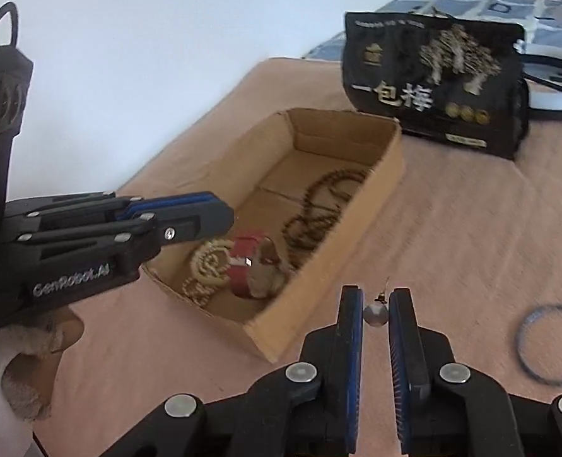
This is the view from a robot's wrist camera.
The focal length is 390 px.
The point at 347,22 lies at roughly 437 mm from the camera.
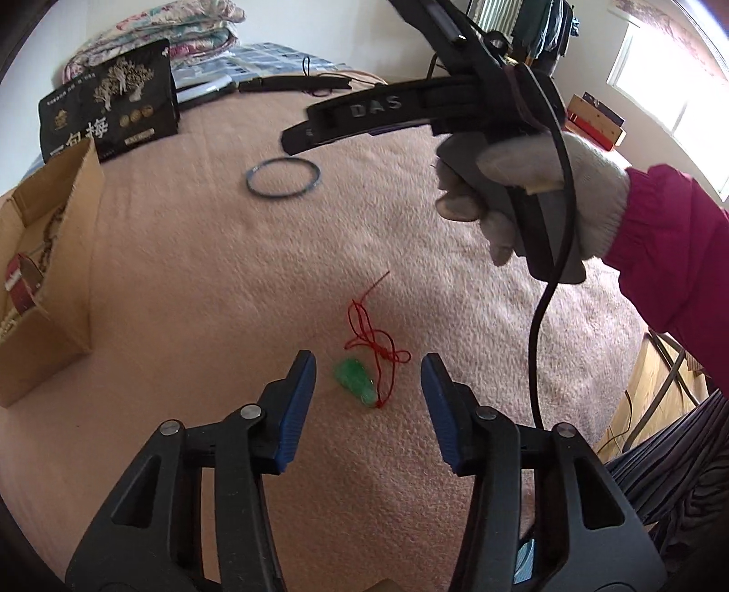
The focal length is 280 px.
The point at 331,492 lies at roughly 112 mm from the camera.
